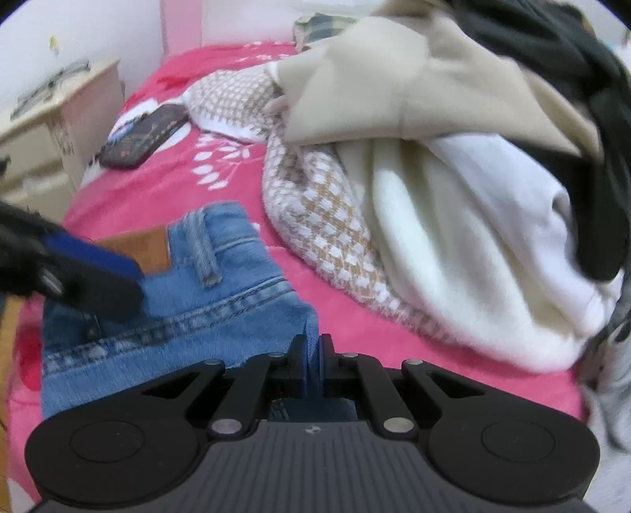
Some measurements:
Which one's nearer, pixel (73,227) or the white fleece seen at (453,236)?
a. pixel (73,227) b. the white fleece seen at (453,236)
b. the white fleece seen at (453,236)
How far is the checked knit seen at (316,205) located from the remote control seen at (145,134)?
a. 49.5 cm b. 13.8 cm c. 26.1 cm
c. 26.1 cm
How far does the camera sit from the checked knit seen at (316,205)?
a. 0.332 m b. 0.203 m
b. 0.203 m
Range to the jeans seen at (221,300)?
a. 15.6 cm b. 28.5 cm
a. 15.6 cm
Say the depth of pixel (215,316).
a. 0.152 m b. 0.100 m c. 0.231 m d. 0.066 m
a. 0.152 m
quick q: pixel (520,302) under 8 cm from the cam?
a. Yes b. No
b. No
